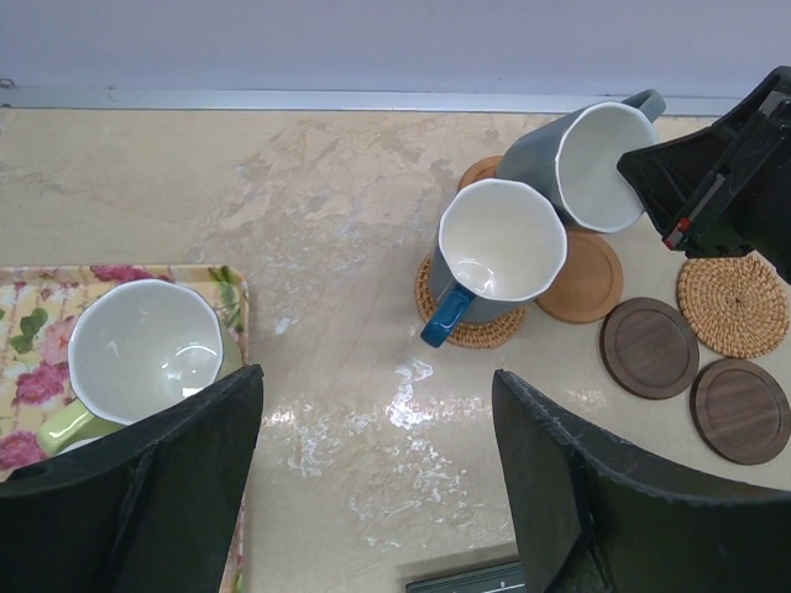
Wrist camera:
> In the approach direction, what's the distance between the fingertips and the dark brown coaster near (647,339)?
6.8 in
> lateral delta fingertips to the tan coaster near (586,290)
Right 6.8 in
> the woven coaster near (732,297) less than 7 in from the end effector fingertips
No
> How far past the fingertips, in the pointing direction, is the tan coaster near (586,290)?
8.2 in
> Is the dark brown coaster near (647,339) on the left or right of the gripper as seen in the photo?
Right
